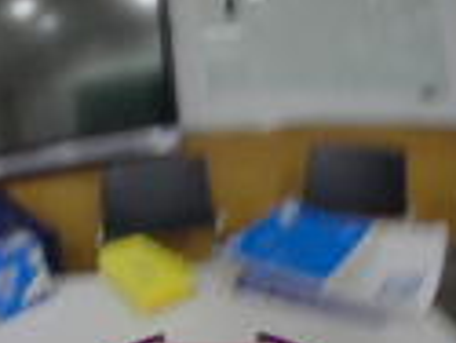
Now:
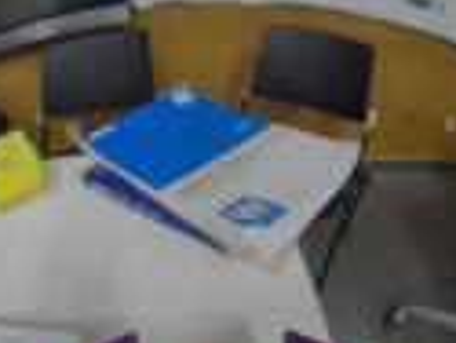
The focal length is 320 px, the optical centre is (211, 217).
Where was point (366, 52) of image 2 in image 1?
[399, 157]
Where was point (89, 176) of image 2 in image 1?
[240, 280]
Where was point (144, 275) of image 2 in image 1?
out of view
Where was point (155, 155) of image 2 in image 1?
[296, 258]
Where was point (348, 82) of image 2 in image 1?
[387, 186]
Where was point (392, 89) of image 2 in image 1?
[416, 185]
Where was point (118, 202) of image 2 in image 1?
[274, 300]
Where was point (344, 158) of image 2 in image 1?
[436, 241]
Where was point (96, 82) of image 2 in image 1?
[158, 204]
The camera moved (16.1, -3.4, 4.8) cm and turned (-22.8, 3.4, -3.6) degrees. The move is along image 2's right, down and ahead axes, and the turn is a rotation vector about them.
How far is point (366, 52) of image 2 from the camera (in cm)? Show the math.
In image 1: (399, 157)
Lens distortion: too large to triangulate
Estimated depth ≈ 88.7 cm
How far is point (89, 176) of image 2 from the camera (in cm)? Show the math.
In image 1: (240, 280)
Lens distortion: too large to triangulate
Estimated depth ≈ 36.5 cm
